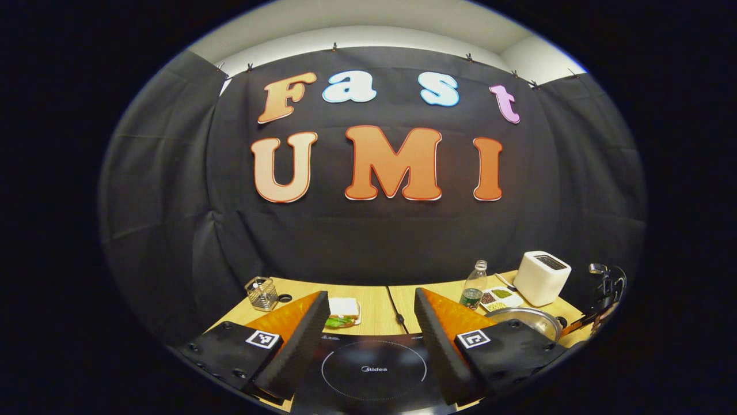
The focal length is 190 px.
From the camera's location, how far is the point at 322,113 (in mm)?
667

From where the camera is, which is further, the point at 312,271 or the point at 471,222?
the point at 312,271

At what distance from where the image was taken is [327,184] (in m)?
0.662

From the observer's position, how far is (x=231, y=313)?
37.8 centimetres

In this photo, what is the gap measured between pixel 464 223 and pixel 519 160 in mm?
440

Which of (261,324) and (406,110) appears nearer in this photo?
(261,324)

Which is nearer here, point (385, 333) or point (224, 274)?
point (385, 333)

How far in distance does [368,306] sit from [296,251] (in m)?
0.383

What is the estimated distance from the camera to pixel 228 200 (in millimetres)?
678

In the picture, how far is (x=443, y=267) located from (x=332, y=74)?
1158 millimetres

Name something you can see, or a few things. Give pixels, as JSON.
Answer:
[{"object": "induction cooktop", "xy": [374, 369]}]

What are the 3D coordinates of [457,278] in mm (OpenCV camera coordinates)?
(374, 327, 657)

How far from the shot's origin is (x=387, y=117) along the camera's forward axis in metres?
0.648

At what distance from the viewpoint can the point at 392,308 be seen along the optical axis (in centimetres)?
51.5

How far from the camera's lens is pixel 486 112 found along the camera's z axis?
0.609 meters

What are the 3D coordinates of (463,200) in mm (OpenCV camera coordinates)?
(358, -37, 623)

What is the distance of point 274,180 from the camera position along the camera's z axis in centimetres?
67.4

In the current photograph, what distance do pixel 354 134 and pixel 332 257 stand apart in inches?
21.75
